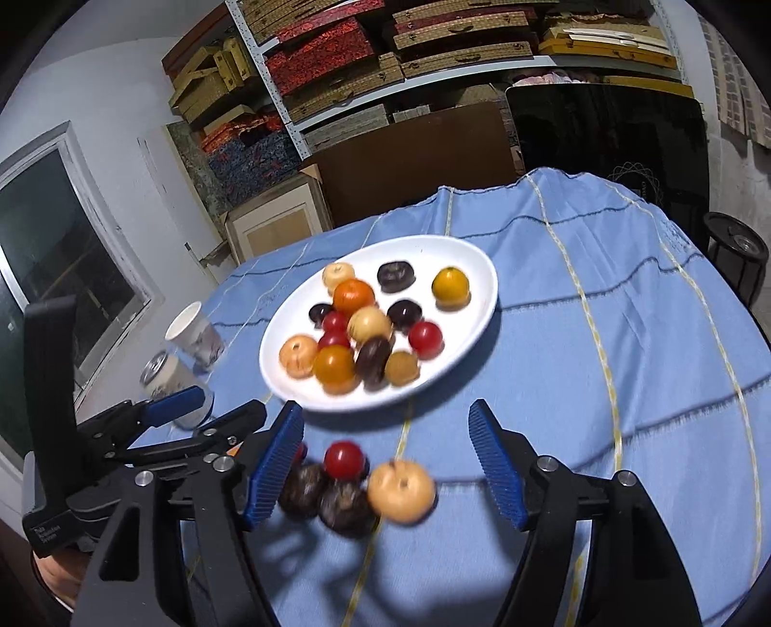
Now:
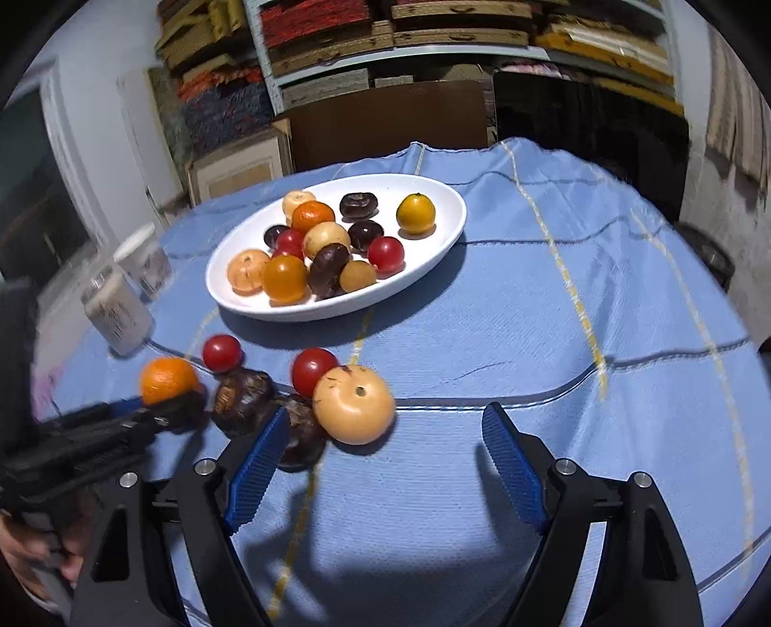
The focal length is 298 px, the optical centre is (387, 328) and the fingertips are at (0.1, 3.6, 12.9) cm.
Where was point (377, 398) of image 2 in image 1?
[420, 486]
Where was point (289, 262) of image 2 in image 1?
[336, 353]
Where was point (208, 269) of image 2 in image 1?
[261, 354]
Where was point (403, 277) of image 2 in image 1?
[443, 365]
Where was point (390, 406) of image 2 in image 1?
[432, 491]
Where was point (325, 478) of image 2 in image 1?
[379, 547]
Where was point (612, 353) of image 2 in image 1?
[635, 416]
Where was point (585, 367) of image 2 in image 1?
[606, 442]
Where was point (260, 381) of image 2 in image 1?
[318, 470]
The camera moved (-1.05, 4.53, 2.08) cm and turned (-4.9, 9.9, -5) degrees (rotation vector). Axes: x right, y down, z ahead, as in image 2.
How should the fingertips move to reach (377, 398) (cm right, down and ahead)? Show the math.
Same point in image 1: (420, 486)
Lens distortion: too large to triangulate
Depth ≈ 14.0 cm
Right of the camera = (x - centre x) · depth / focal length = (377 - 387) · 14.0 / 298 = -0.5 cm
Down from the camera = (y - centre y) · depth / focal length = (398 - 328) · 14.0 / 298 = 3.3 cm
From the fingertips = (right, down, depth) - fingertips = (-0.5, 3.3, 14.0) - (0.1, 3.6, 12.9) = (-0.6, -0.3, 1.1) cm
Would closing now pinch that exact spot? maybe
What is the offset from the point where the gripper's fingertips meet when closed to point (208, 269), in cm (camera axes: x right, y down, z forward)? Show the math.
Same point in image 1: (261, 354)
Lens distortion: too large to triangulate
Depth ≈ 24.5 cm
Right of the camera ≈ -17.2 cm
Down from the camera ≈ -5.7 cm
From the fingertips = (right, down, depth) - fingertips = (-17.2, -5.7, 24.5) - (0.1, 3.6, 12.9) = (-17.3, -9.3, 11.6) cm
Would closing now pinch that exact spot? no
